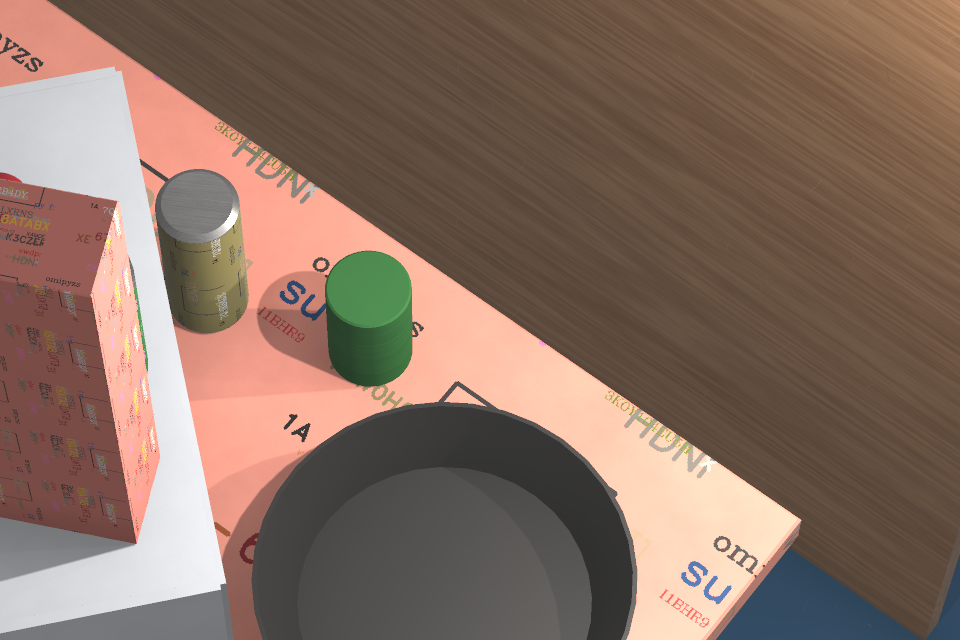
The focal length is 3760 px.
Q1. Which lies at a shorter distance from the camera: the point at <67, 487> or the can located at <202, 250>? Tell me briefly.
A1. It's the point at <67, 487>.

Q2. What's the camera's distance to the cylinder located at <369, 318>? Answer in meters. A rough figure will do. Tell me briefly.
A2. Approximately 2.4 m.

Q3. Seen from the camera, which is farther off, the point at <666, 146> or the point at <596, 497>? Tell me briefly.
A3. Farther: the point at <666, 146>

Q4. Find which of the point at <363, 348> and the point at <265, 98> lies farther from the camera. Tell me briefly.
A4. The point at <265, 98> is further away.

Q5. For this image, determine the depth of the point at <404, 450>. Answer in meters. A rough figure will do. Tell me briefly.
A5. Maybe 2.4 m.

Q6. Find the depth of the point at <160, 331>. Answer in meters. A rough figure will do. Tell me briefly.
A6. Somewhere near 2.1 m.

